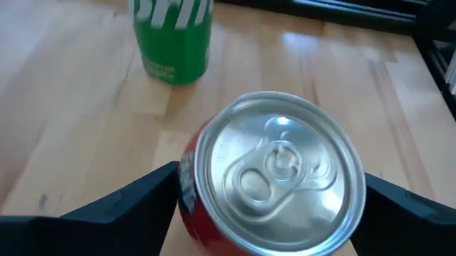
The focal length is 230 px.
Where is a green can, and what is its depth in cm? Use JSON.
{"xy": [172, 21], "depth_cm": 16.4}
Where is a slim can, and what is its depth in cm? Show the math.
Position in the image: (273, 195)
Edges: (179, 174), (363, 173)
Span in the image = √((363 - 179)² + (174 - 173)²) = 184 px
True span ≈ 6.4 cm
Distance = focal length · true span / span in the image = 230 · 6.4 / 184 = 8.0 cm
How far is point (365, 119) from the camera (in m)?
0.249
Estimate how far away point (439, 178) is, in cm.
22.6
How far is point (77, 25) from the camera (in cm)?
25.7
